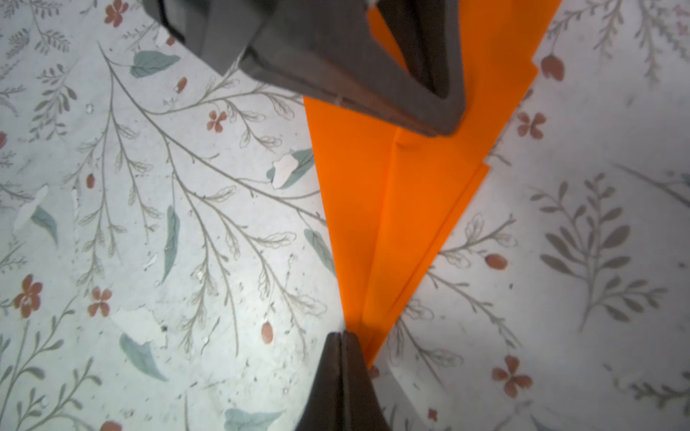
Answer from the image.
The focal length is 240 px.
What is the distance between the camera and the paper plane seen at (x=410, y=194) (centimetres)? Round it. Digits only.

10

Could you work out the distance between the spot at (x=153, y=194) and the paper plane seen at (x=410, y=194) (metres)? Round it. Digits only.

0.13

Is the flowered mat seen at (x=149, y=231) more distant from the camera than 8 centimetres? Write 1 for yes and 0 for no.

1

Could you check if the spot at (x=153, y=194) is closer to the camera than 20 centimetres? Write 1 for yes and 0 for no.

1

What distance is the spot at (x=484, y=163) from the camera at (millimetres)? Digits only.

101

